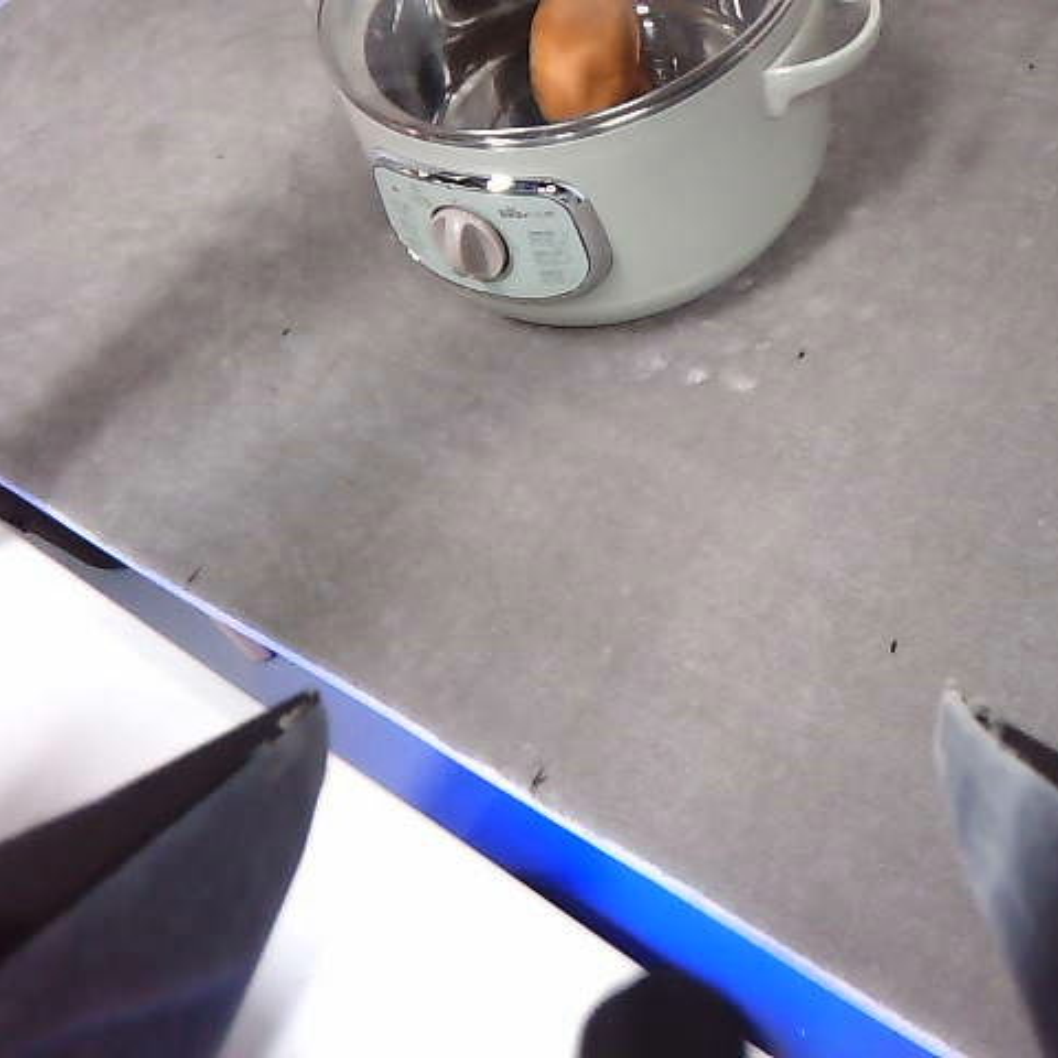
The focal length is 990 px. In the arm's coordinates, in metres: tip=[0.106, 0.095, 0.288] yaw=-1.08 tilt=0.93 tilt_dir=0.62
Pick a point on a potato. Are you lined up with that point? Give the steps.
Potato: pixel (585, 54)
Where the gripper would land, going straight down: (762, 989)
Offset right in the picture ≈ -0.062 m
Offset up in the picture ≈ 0.411 m
Picture right, in the arm's axes = (cos(yaw), sin(yaw)) = (cos(-1.08), sin(-1.08)) = (0.471, -0.882)
Picture up, in the arm's axes = (-sin(yaw), cos(yaw)) = (0.882, 0.471)
Move = offset right × picture right + offset up × picture up = -0.062 × (0.471, -0.882) + 0.411 × (0.882, 0.471) = (0.333, 0.248) m
Target = tip + move = (0.106, 0.095) + (0.333, 0.248) = (0.439, 0.343) m
Distance to move = √(0.333² + 0.248²) = 0.415 m
Lined up (within 0.02 m)? 0.415 ≥ 0.02, so no
